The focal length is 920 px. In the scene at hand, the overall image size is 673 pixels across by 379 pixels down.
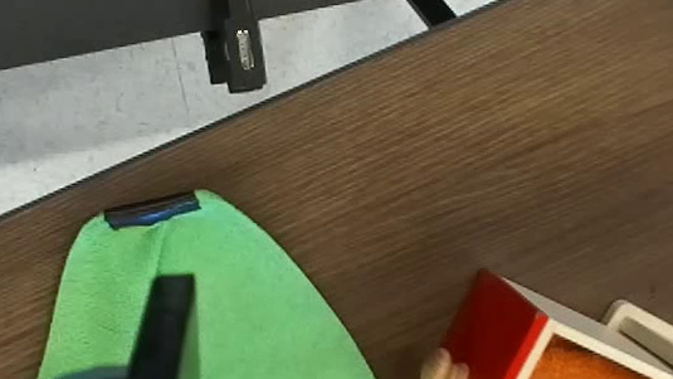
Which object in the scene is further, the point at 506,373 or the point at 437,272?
the point at 437,272

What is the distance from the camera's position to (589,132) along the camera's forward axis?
0.531 meters

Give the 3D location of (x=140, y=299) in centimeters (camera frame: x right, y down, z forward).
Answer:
(-10.5, 5.9, 48.9)

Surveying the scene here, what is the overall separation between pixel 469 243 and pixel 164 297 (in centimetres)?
40.3

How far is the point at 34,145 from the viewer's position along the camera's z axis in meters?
1.178

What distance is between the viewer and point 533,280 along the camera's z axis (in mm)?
544

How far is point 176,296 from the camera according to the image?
142 mm

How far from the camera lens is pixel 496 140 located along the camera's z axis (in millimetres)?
522

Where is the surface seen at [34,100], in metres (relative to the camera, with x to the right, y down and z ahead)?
(-0.386, -0.114, 1.166)

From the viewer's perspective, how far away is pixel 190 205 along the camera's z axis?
0.487 m

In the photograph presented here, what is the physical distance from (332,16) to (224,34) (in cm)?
71.9

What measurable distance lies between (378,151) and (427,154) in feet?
0.092

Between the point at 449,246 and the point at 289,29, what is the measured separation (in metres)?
0.692

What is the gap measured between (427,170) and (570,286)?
4.51 inches

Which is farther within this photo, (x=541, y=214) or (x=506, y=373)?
(x=541, y=214)

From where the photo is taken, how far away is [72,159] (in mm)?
1191

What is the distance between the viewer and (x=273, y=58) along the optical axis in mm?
1171

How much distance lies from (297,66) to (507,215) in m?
0.686

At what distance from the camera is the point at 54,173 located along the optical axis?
3.910ft

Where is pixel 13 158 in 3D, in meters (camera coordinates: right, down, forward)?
(-0.419, -0.041, 1.178)

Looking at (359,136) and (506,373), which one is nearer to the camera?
(506,373)
